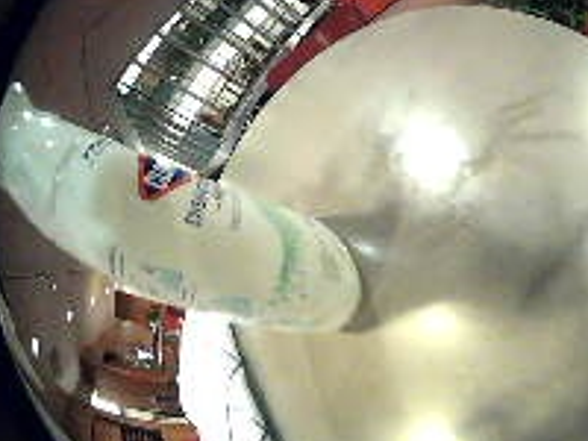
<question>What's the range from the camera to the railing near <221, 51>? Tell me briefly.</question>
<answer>Depth: 429.1 cm.</answer>
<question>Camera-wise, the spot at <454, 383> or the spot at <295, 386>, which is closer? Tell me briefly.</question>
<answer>the spot at <454, 383></answer>
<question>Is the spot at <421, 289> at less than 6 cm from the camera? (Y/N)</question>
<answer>N</answer>
